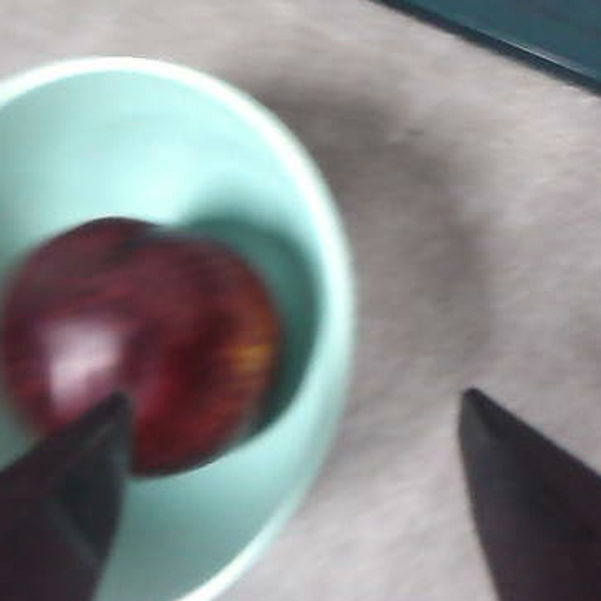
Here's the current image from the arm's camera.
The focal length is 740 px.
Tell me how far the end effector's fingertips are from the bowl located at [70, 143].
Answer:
From the fingertips, the distance to the bowl located at [70, 143] comes to 10.4 cm.
